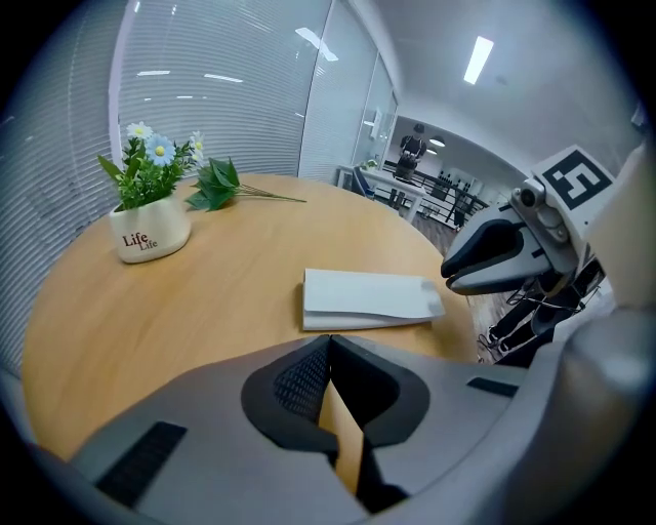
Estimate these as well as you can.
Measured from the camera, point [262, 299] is 0.16 metres away.
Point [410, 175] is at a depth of 2.05 metres.
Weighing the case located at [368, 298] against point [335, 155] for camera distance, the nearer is the case located at [368, 298].
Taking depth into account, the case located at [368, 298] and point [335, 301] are 0.04 metres apart.
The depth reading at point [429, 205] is 3.48 metres.
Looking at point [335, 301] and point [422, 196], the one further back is point [422, 196].
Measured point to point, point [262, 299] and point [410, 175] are 2.71 metres apart.
